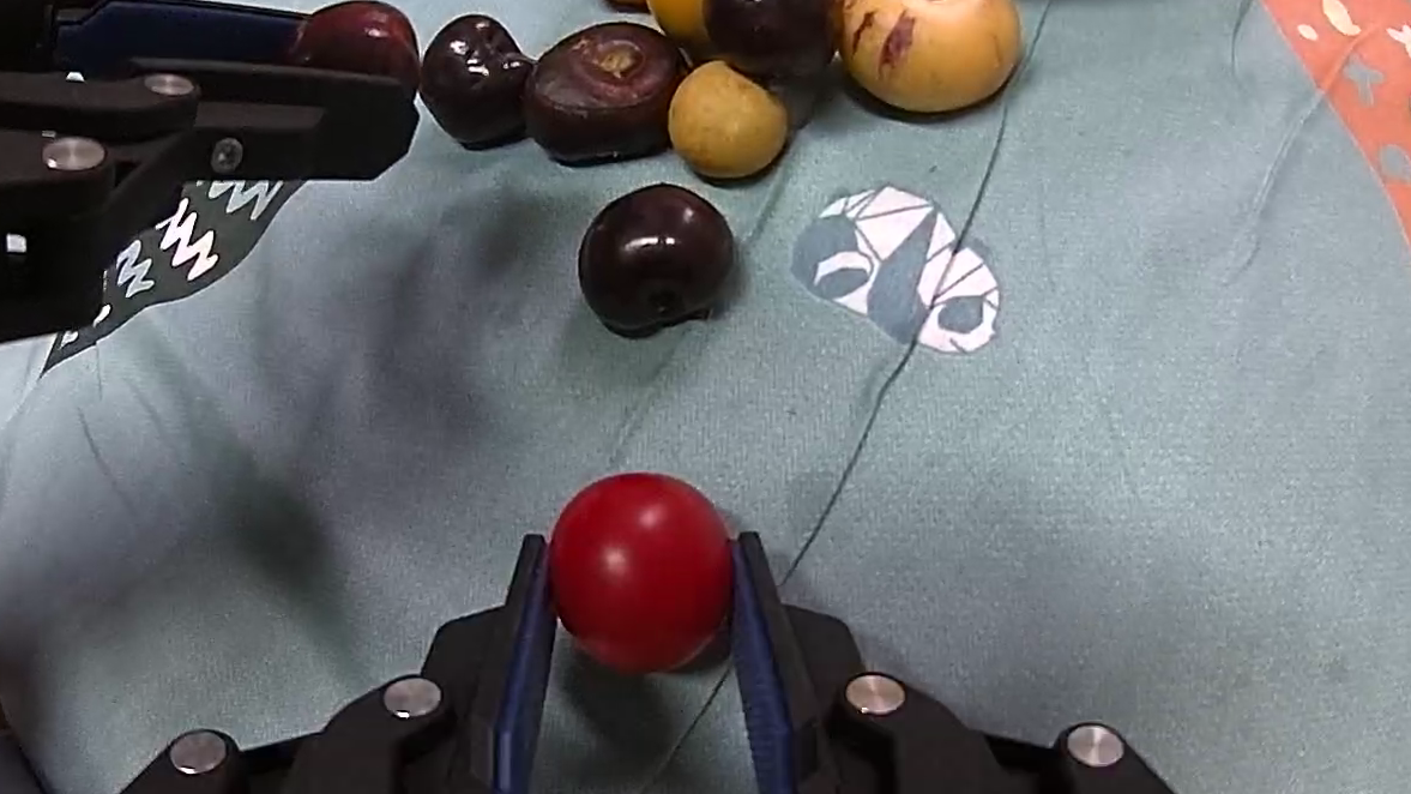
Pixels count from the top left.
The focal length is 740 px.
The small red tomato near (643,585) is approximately 2.7 centimeters in width.
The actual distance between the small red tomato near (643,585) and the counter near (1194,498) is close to 10.7 centimeters.
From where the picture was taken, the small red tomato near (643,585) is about 10.3 centimeters away.
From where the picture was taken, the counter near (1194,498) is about 11.2 centimeters away.
